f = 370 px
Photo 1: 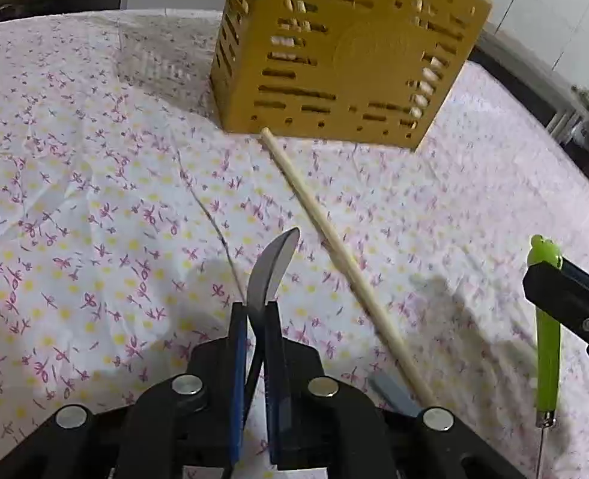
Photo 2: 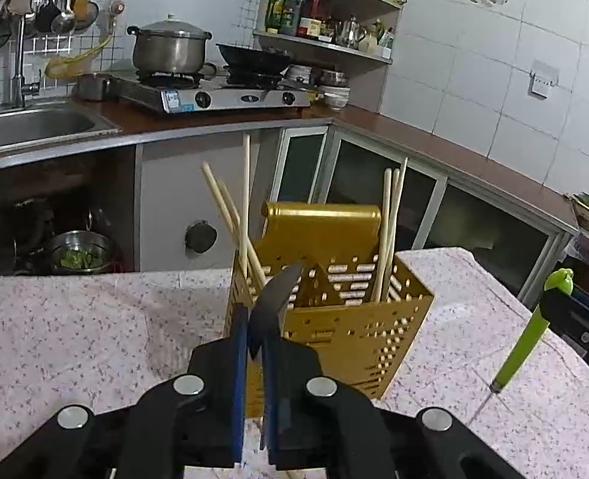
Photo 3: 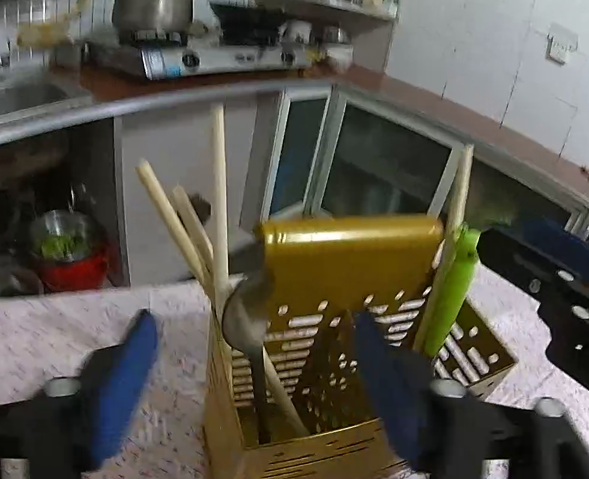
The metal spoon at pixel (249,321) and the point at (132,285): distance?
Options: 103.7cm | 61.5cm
103.7cm
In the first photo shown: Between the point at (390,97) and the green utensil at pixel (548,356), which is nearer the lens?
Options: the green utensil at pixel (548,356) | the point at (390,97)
the green utensil at pixel (548,356)
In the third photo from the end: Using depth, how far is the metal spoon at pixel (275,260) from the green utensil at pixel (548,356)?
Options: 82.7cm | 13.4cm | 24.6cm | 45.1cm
13.4cm
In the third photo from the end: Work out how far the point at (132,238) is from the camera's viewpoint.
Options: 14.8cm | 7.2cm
14.8cm
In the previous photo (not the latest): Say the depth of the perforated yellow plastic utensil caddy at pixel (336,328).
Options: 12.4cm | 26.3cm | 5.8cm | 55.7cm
26.3cm
